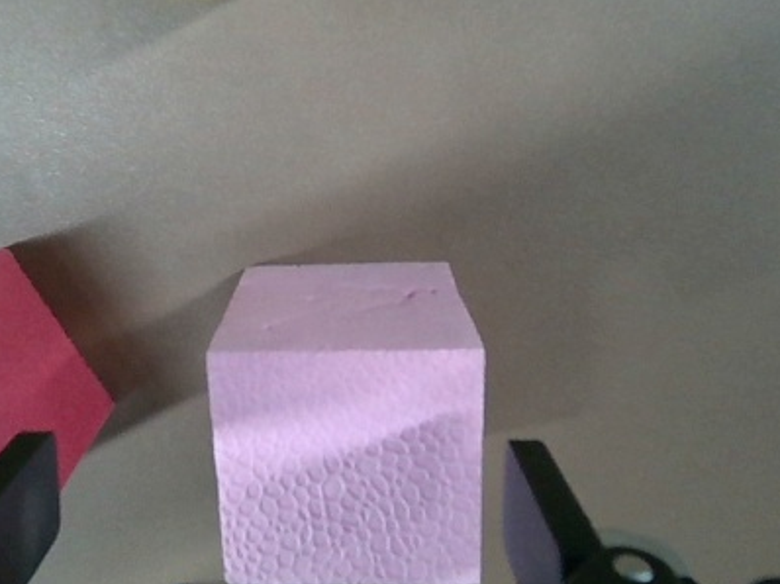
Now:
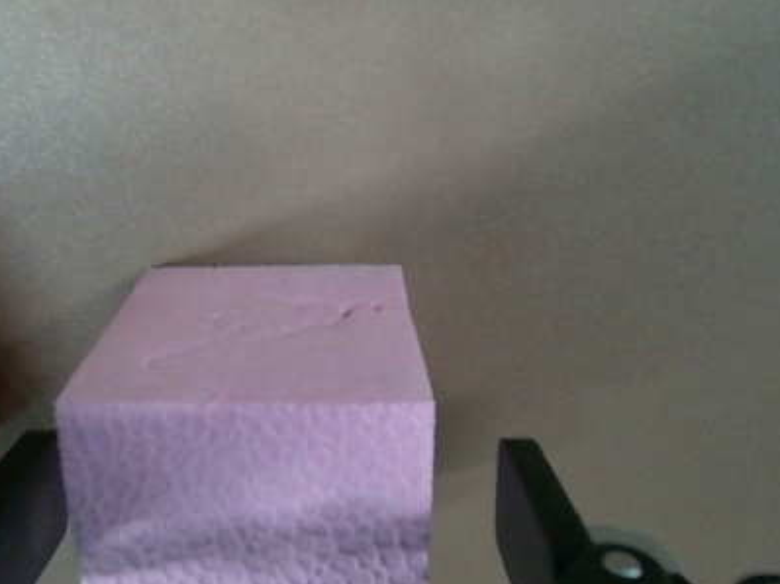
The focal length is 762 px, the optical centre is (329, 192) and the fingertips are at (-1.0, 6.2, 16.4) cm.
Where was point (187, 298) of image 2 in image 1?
[284, 287]
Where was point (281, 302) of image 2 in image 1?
[357, 289]
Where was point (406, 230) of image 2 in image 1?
[451, 233]
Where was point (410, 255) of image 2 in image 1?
[455, 254]
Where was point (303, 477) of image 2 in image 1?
[387, 406]
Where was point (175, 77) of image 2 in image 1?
[269, 115]
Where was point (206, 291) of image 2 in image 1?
[297, 282]
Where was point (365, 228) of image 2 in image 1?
[418, 232]
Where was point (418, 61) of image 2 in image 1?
[460, 100]
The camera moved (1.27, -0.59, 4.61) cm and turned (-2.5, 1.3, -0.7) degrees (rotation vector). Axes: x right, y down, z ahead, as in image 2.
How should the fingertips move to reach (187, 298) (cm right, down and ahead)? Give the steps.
In image 1: (284, 287)
Lens distortion: small
Without the rotation = (284, 287) rotated by (2.5, -1.3, 0.7) degrees = (266, 253)
Disparity in x = 266 - 187 = 79 px
Pixels from centre = 266 - 329 = -63 px
Depth = (focal length · move right - pixels from centre · move ahead) / disparity = (762 · 1.27 - (-63) · 4.61) / 79 = (967.74 - (-290.43)) / 79 = 1258.17 / 79 = 15.9 cm
Right of the camera = (x - centre x) · depth / focal length = (187 - 329) · 15.9 / 762 = -3.0 cm
Down from the camera = (y - centre y) · depth / focal length = (298 - 192) · 15.9 / 762 = 2.2 cm
From the fingertips = (right, down, depth) - fingertips = (-3.0, 2.2, 15.9) - (-1.0, 6.2, 16.4) = (-2.0, -4.0, -0.5) cm
Between the fingers? no
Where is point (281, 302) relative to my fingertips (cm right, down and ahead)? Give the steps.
In image 1: (357, 289)
Lens distortion: small
Without the rotation = (357, 289) rotated by (2.5, -1.3, 0.7) degrees = (339, 256)
Disparity in x = 339 - 281 = 58 px
Pixels from centre = 339 - 329 = 10 px
Depth = (focal length · move right - pixels from centre · move ahead) / disparity = (762 · 1.27 - 10 · 4.61) / 58 = (967.74 - 46.1) / 58 = 921.64 / 58 = 15.9 cm
Right of the camera = (x - centre x) · depth / focal length = (281 - 329) · 15.9 / 762 = -1.0 cm
Down from the camera = (y - centre y) · depth / focal length = (302 - 192) · 15.9 / 762 = 2.3 cm
From the fingertips = (right, down, depth) - fingertips = (-1.0, 2.3, 15.9) - (-1.0, 6.2, 16.4) = (0.0, -3.9, -0.5) cm
Between the fingers? no
